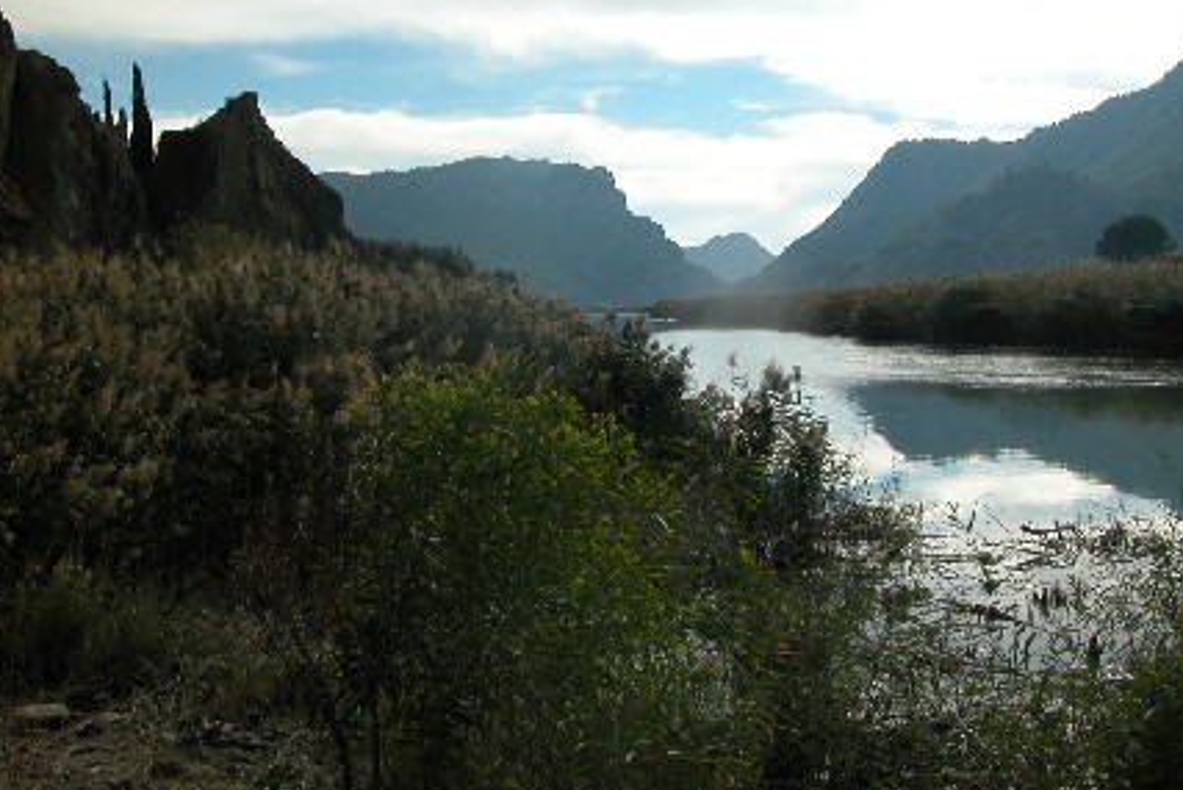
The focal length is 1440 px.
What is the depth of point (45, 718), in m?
6.68
